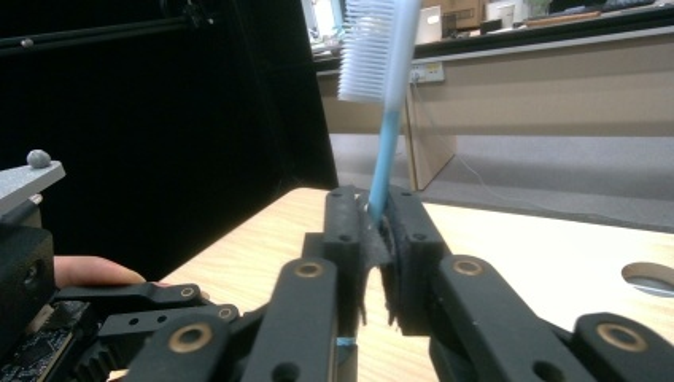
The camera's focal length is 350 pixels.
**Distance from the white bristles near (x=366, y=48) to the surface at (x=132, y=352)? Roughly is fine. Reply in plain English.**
Somewhere around 13 centimeters.

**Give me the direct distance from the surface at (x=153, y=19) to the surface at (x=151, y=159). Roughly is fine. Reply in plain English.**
46 centimeters or so.

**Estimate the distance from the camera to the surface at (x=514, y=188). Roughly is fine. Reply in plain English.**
That's 162 centimeters.

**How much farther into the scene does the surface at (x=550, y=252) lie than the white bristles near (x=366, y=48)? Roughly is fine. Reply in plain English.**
Estimated 30 centimeters.

